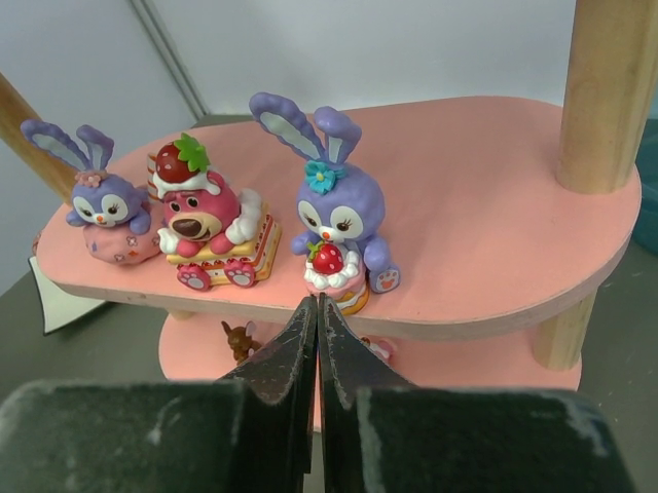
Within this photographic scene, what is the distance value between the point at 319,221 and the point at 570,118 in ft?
0.372

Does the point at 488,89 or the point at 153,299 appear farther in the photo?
the point at 488,89

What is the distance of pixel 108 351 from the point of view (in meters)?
0.477

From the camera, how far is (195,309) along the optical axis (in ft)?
0.730

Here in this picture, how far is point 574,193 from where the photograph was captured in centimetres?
18.4

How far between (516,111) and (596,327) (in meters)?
0.206

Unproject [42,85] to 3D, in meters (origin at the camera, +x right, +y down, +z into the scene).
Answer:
(-0.484, -0.278, 0.673)

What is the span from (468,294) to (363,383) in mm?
103

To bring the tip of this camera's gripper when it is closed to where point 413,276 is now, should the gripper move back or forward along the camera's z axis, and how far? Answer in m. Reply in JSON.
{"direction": "forward", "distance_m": 0.029}

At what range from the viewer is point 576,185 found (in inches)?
7.16

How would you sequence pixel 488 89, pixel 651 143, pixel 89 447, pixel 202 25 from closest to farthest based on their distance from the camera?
pixel 89 447, pixel 651 143, pixel 488 89, pixel 202 25

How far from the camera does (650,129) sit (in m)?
0.448

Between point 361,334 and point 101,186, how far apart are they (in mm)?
156

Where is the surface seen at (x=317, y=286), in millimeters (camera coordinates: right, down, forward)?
(-5, 14, 162)

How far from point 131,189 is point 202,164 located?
7.1 centimetres

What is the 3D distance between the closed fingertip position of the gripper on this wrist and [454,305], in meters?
0.056

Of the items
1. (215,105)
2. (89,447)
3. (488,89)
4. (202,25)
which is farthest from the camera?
(215,105)

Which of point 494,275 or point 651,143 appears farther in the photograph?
point 651,143

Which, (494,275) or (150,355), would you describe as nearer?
(494,275)

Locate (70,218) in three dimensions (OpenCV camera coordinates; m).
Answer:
(-0.146, -0.018, 0.226)

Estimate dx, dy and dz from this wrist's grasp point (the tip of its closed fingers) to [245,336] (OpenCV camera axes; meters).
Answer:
(-0.068, 0.054, 0.198)

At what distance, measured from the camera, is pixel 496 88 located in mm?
599

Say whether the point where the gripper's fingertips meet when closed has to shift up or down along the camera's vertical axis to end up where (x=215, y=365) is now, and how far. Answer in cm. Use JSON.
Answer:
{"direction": "down", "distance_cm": 9.0}

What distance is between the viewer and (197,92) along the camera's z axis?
90.6 cm

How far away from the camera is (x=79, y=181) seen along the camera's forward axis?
0.211 metres

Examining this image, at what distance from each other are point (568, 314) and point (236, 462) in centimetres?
26.1

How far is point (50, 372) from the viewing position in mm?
481
